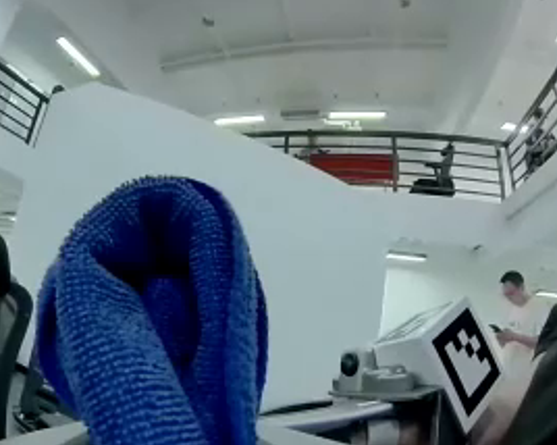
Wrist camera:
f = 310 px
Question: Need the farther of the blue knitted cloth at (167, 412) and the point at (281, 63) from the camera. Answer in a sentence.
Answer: Out of the blue knitted cloth at (167, 412) and the point at (281, 63), the one further from the camera is the point at (281, 63).

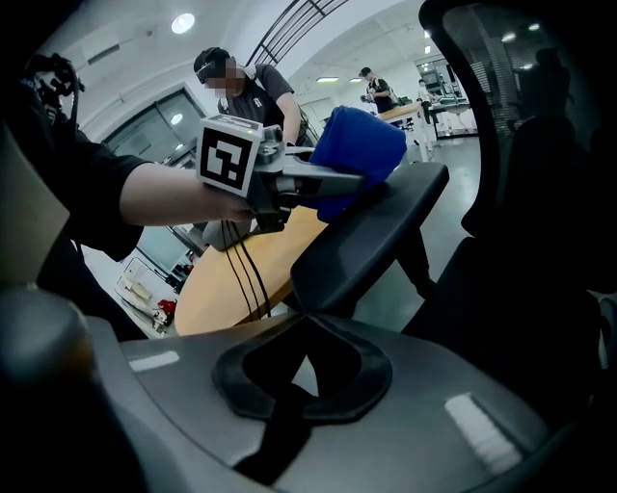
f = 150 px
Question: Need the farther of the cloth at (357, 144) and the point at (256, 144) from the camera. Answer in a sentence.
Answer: Out of the cloth at (357, 144) and the point at (256, 144), the one further from the camera is the cloth at (357, 144).

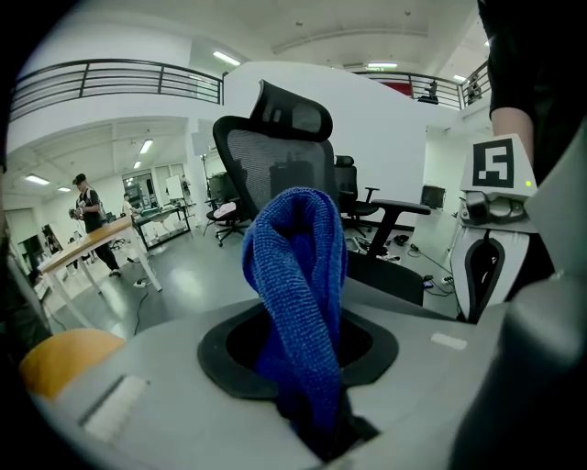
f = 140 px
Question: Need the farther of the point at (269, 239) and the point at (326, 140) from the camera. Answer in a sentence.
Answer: Out of the point at (269, 239) and the point at (326, 140), the one further from the camera is the point at (326, 140).

